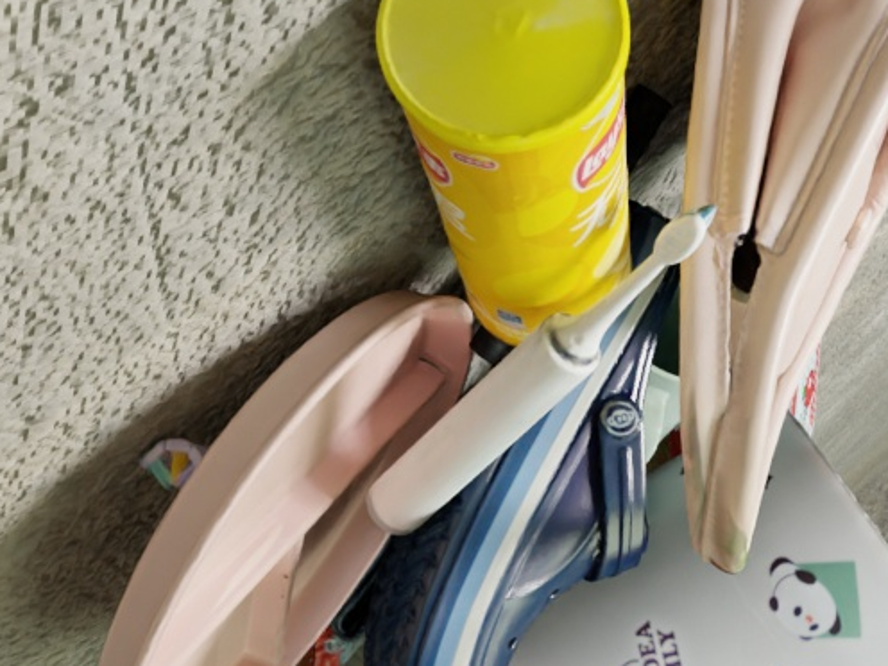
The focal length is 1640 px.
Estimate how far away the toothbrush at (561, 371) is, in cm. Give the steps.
Edges: (371, 519), (715, 212)
Physical size across the line of sight ~ 17.1 cm
Size in pixels = sqrt((715 - 371)**2 + (519 - 212)**2) = 461 px
Distance from the camera = focal length * physical size / size in pixels = 1640 * 17.1 / 461 = 60.8 cm
